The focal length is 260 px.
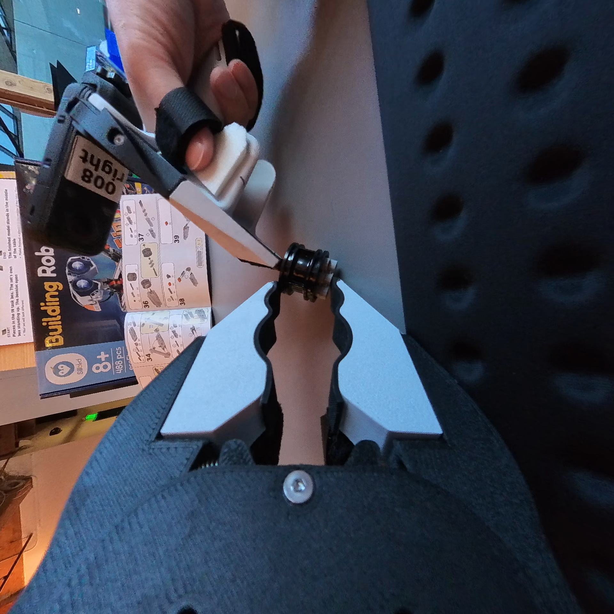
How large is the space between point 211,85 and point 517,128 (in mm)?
171

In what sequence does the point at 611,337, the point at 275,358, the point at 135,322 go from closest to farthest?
the point at 611,337, the point at 275,358, the point at 135,322

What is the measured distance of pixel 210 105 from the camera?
0.164m

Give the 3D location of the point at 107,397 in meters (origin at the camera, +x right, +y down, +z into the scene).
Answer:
(-2.995, 1.350, 3.864)

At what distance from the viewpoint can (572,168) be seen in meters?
0.055

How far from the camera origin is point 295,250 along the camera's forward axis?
0.458 ft

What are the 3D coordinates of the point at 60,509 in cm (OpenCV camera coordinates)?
(-431.9, 354.5, 451.5)

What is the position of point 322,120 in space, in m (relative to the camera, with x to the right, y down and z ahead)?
(0.009, -0.113, 0.156)

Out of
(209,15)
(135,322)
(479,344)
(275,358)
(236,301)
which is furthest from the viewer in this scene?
(135,322)

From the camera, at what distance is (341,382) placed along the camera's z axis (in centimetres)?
7.6

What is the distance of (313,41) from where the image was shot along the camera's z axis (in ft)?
0.514

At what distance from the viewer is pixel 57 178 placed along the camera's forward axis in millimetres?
168

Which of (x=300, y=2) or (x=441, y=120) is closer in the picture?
(x=441, y=120)

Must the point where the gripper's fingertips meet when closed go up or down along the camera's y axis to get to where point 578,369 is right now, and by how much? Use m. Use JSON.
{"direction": "down", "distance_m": 0.028}

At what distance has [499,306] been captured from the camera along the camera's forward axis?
68mm

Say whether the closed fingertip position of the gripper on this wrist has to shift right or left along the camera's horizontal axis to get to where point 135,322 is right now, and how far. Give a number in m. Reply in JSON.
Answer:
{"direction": "left", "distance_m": 0.259}

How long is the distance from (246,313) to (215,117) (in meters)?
0.110

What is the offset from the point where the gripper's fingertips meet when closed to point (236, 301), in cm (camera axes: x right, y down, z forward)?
(-8.7, 0.7, 16.6)

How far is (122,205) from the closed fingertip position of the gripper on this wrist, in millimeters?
402

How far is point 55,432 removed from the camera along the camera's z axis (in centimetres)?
483.3

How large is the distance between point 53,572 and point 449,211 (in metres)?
0.118

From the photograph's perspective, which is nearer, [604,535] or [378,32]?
[604,535]

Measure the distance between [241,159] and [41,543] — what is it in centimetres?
735.0

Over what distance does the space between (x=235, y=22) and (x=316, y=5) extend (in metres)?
0.049

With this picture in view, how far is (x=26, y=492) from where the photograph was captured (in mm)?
4331

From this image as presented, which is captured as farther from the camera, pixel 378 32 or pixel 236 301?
pixel 236 301

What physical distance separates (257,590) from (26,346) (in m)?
0.605
